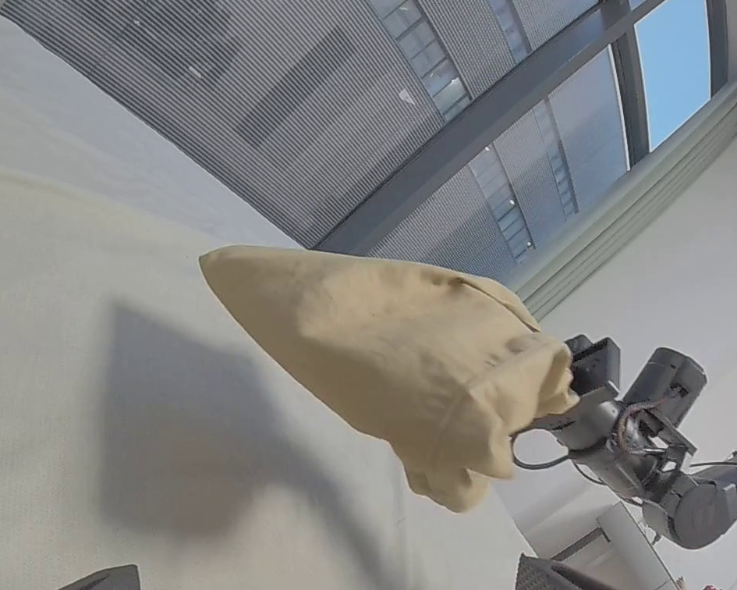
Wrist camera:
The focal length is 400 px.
<question>From the surface at (327,224), how far is the surface at (387,59)?</question>
<answer>Roughly 0.62 m.</answer>
<question>From the surface at (561,517), how far is the surface at (398,178)?</question>
<answer>Roughly 2.08 m.</answer>
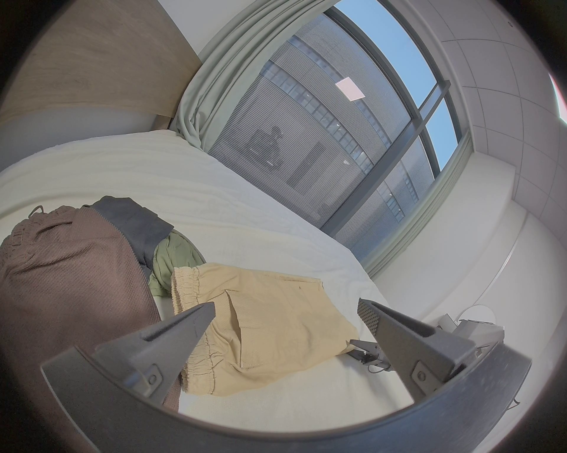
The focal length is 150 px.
<question>From the surface at (253,135), how far is the surface at (178,176)?</question>
<answer>Roughly 0.78 m.</answer>
<question>From the surface at (351,201), how far is the surface at (293,266)?</question>
<answer>Roughly 1.19 m.</answer>
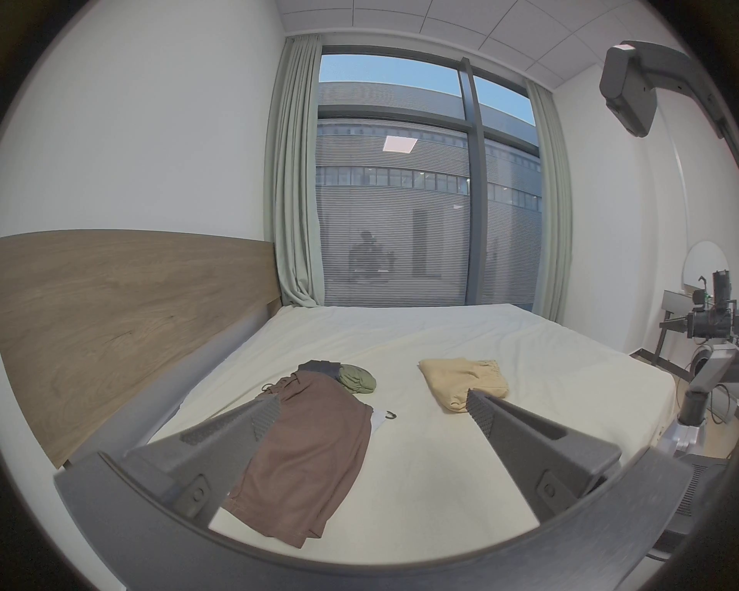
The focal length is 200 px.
<question>From the surface at (344,371), how far is the surface at (223,190)?</question>
<answer>Roughly 0.96 m.</answer>
<question>From the surface at (298,157), how far is the surface at (475,274)?</question>
<answer>Roughly 1.66 m.</answer>
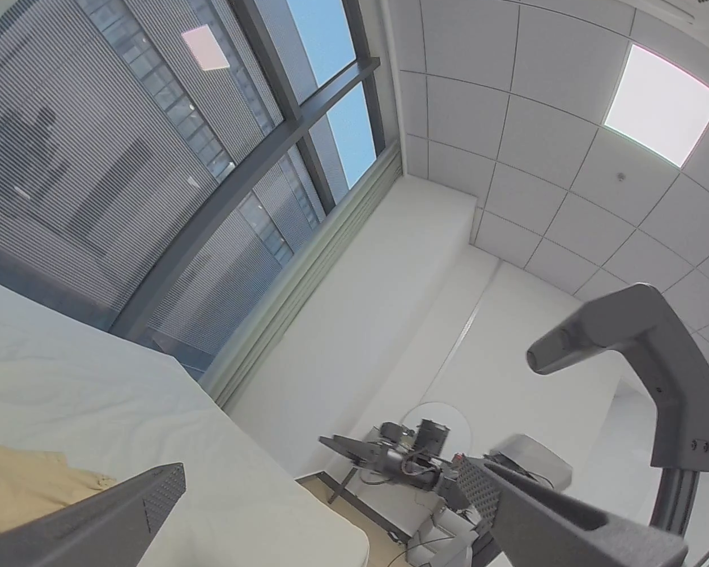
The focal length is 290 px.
<question>From the surface at (501,188), how far is the surface at (141,386)?</question>
<answer>Roughly 2.83 m.</answer>
<question>From the surface at (190,502), how far is the surface at (294,342)?</question>
<answer>Roughly 1.81 m.</answer>
